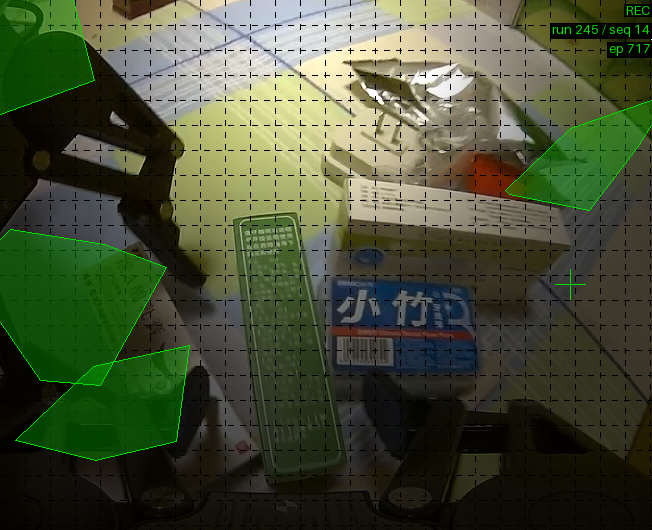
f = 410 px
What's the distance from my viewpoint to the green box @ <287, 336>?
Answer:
~16.0cm
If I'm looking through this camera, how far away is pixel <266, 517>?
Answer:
~4.8cm
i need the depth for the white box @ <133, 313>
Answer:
~18.5cm
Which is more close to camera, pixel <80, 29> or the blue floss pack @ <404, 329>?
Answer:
the blue floss pack @ <404, 329>
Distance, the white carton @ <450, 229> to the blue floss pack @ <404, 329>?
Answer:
~5.2cm
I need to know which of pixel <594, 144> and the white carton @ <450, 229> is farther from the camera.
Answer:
pixel <594, 144>
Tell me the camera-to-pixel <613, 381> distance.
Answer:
~23.1cm
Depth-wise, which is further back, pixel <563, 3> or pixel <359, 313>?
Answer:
pixel <563, 3>
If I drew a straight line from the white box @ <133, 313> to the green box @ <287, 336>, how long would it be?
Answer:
~8.1cm
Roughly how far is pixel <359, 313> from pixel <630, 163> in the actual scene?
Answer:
~36.9cm
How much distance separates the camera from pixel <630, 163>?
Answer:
~35.1cm
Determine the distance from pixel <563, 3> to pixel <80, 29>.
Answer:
~107.8cm
